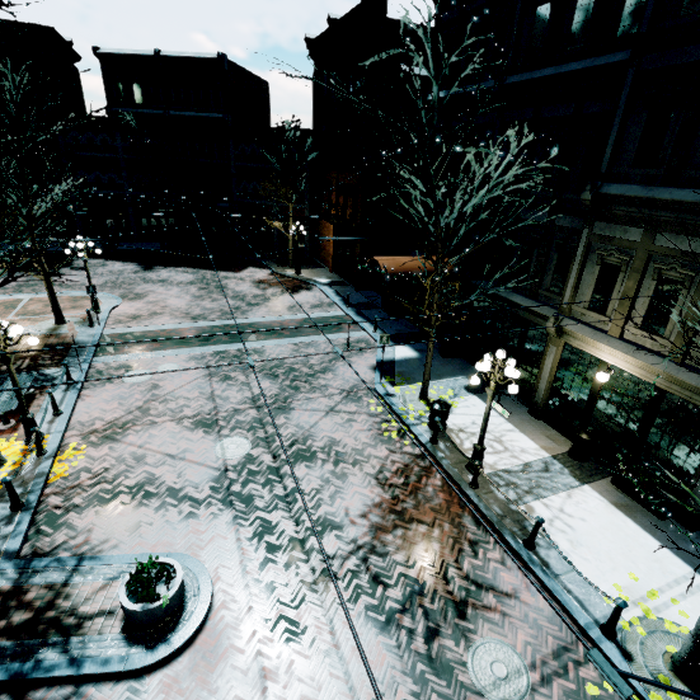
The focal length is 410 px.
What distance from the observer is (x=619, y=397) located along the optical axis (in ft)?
36.2

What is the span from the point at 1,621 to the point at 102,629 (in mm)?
1751

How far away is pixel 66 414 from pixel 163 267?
1999cm

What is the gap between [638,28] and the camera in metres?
9.56

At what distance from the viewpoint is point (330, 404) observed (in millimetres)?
14258

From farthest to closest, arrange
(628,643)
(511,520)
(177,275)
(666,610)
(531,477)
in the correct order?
(177,275) > (531,477) > (511,520) > (666,610) > (628,643)

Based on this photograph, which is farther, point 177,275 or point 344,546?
point 177,275

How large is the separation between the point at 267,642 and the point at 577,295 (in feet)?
38.5

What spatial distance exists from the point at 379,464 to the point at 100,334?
1440cm

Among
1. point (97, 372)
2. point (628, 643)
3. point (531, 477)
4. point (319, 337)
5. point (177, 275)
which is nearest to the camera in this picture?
point (628, 643)

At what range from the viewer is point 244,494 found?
10.2 metres

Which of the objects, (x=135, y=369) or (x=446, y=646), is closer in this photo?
(x=446, y=646)

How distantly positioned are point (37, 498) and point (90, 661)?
182 inches

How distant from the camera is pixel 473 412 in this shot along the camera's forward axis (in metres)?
14.0

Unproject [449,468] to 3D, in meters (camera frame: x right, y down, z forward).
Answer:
(2.78, 3.32, 11.23)

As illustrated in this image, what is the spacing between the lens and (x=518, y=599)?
796 cm

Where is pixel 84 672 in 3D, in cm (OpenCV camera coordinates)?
(-418, 511, 646)

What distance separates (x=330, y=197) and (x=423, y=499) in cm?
2543

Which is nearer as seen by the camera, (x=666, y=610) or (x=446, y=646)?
(x=446, y=646)

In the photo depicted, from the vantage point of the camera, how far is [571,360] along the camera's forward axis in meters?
12.4

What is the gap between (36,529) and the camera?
9074 millimetres

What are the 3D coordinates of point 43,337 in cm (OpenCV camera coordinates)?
(-1315, -51, 1793)

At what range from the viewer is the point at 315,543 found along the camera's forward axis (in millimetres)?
8995
